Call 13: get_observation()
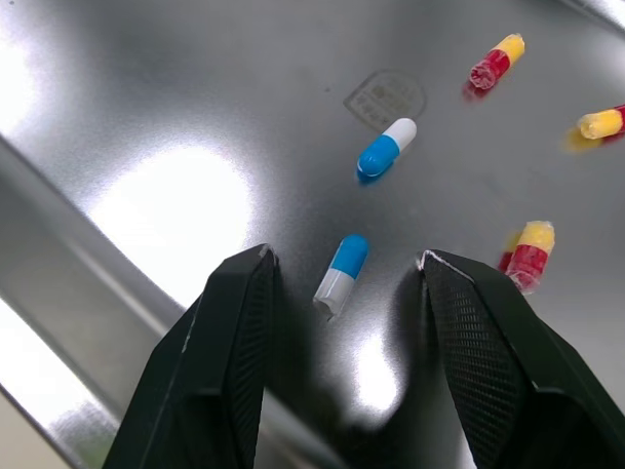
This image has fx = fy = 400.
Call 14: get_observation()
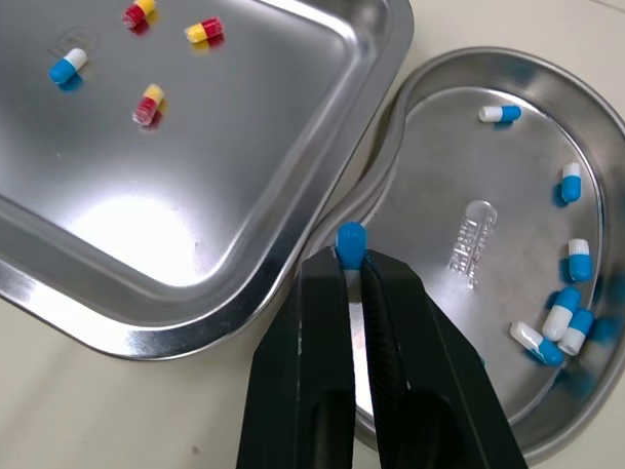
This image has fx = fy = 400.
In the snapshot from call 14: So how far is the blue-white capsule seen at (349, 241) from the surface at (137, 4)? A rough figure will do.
Approximately 0.18 meters.
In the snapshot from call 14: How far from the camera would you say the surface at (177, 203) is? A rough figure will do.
About 0.17 meters from the camera.
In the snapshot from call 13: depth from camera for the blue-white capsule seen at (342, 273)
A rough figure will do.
0.10 meters, roughly.
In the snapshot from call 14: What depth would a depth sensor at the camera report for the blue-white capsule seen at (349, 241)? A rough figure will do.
It's roughly 0.10 meters from the lens.
